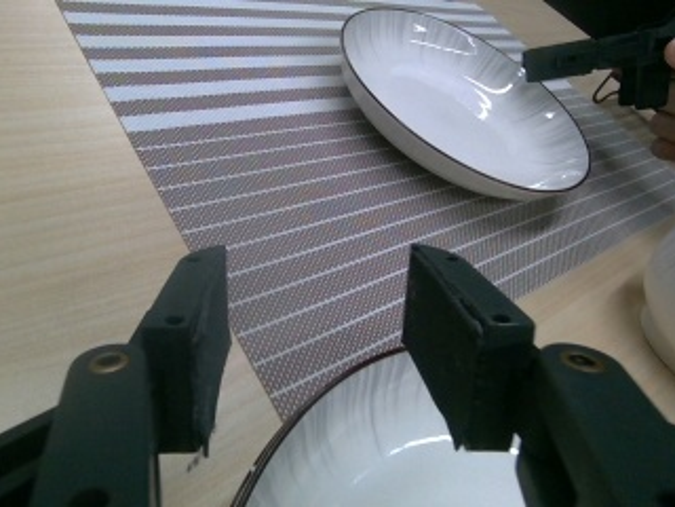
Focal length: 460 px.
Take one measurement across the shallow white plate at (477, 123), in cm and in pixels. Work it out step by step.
True size ~ 17.2 cm
Edges: (343, 30), (575, 185)
Size in the image = sqrt((575 - 343)**2 + (185 - 30)**2) = 279 px
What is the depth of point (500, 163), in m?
0.306
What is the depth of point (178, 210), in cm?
20.1
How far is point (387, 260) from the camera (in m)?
0.225
